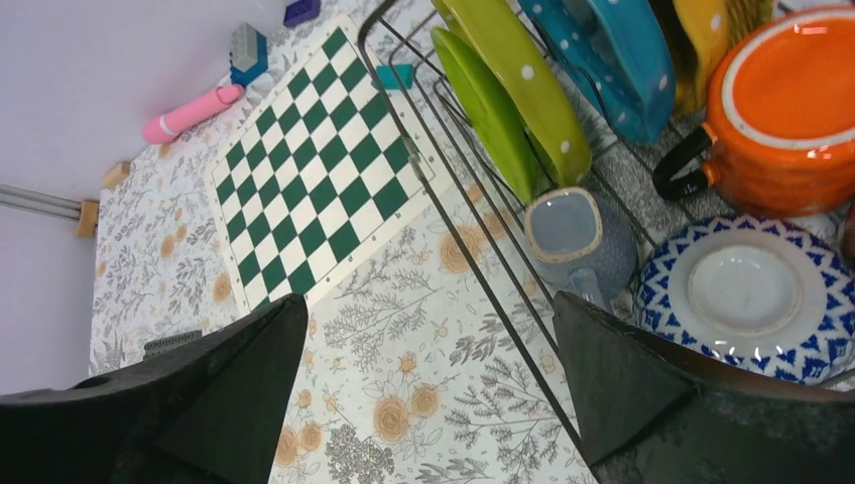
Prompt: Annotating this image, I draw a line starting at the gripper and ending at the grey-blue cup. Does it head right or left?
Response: right

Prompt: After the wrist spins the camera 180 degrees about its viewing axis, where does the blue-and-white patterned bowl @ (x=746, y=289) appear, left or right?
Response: left

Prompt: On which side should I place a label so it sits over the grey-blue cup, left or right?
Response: right

